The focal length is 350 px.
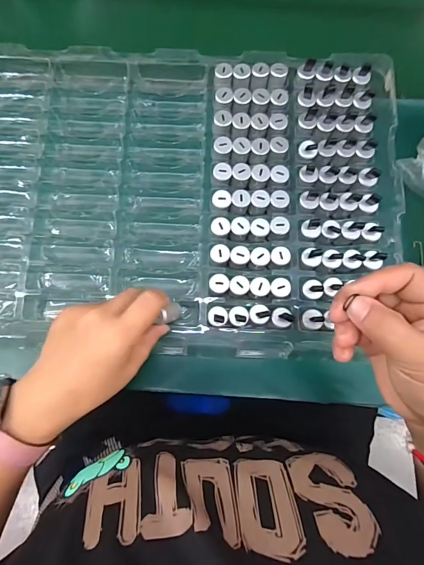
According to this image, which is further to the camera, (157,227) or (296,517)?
(157,227)

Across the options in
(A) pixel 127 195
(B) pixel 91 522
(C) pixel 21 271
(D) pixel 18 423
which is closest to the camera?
(B) pixel 91 522

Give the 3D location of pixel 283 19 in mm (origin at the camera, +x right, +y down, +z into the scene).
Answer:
(114, -432, 568)

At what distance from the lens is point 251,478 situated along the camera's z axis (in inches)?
9.30

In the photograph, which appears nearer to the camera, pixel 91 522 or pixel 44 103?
pixel 91 522

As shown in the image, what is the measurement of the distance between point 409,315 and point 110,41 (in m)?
0.566

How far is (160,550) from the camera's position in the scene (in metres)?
0.191

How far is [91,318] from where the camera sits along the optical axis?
25.5 cm

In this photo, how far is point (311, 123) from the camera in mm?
375

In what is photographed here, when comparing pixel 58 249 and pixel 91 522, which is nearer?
pixel 91 522

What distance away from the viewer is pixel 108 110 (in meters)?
0.383

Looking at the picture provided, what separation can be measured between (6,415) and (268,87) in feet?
1.352

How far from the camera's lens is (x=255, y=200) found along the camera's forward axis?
356 mm

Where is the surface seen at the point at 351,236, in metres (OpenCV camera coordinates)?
(0.137, -0.047, 0.354)

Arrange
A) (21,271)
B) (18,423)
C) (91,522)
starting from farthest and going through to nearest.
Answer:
(21,271) → (18,423) → (91,522)

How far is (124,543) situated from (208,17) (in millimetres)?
686

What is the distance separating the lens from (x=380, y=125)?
1.373 ft

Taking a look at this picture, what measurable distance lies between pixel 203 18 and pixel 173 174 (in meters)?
0.350

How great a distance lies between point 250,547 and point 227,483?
0.039 m

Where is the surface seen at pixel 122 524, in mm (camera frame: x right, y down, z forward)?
(-52, 140, 198)

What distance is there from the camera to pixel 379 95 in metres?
0.417

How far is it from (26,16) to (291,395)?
0.648m

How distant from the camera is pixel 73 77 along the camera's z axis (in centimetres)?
38.8
